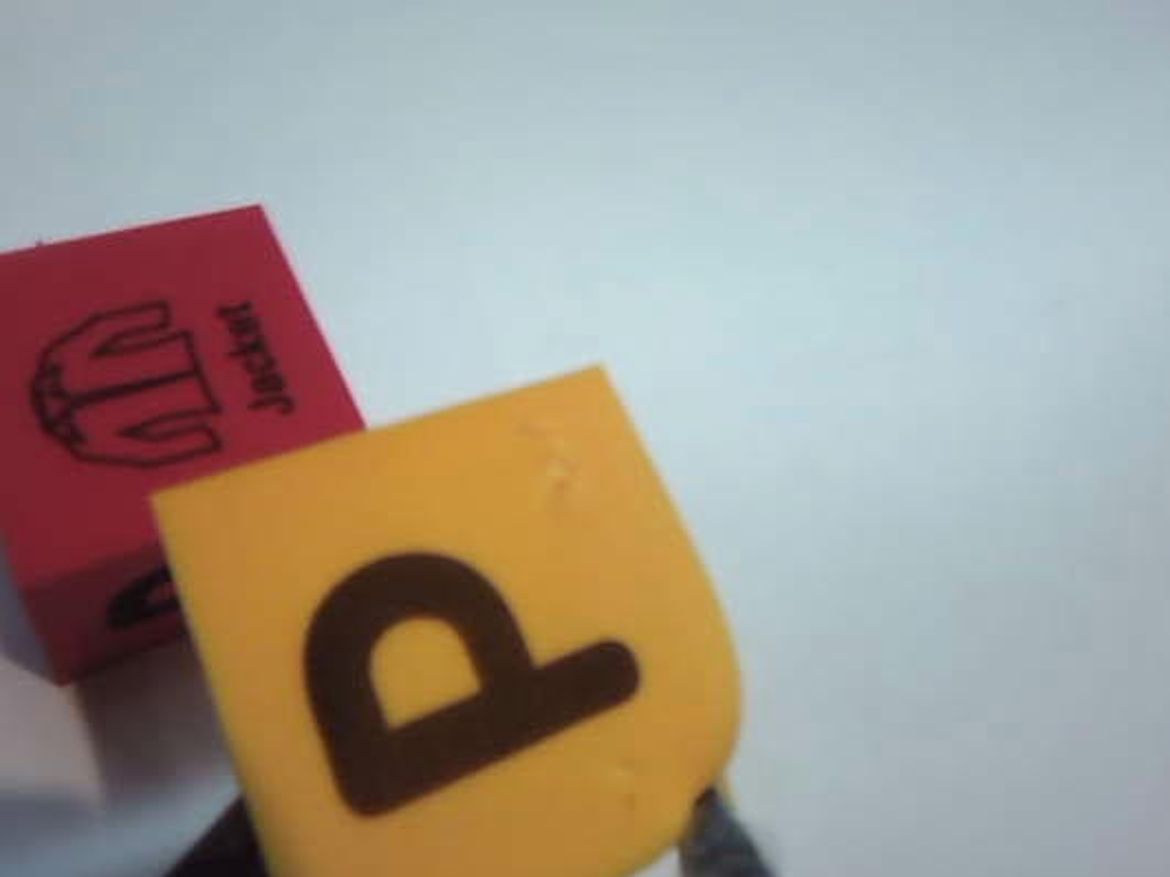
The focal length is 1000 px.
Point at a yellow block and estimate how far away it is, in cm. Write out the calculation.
Position in the image: (455, 613)
Edges: (233, 746), (709, 594)
Span in pixels = sqrt((709 - 233)^2 + (746 - 594)^2) = 500 px
Real span: about 5.1 cm
Depth = focal length * real span / span in pixels = 1000 * 5.1 / 500 = 10.2 cm
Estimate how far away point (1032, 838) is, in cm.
21.9
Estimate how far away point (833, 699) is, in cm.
21.9
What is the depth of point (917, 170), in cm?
32.2
